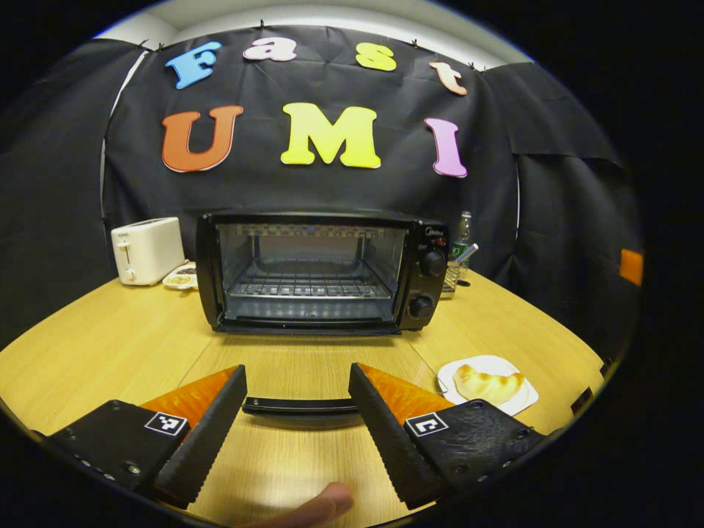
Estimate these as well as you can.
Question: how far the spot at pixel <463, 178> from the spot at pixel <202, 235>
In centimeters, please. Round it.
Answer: 95 cm

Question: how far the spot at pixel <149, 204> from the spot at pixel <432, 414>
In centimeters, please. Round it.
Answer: 95 cm

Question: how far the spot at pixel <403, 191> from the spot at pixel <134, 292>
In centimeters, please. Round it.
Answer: 88 cm

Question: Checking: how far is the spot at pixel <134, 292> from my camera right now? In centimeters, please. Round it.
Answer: 36 cm

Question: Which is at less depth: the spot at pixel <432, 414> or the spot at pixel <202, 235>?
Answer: the spot at pixel <432, 414>

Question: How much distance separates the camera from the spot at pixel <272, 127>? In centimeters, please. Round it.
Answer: 64 cm

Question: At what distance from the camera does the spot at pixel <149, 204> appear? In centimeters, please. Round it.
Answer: 58 cm

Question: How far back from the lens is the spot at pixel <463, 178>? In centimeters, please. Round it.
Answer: 83 cm

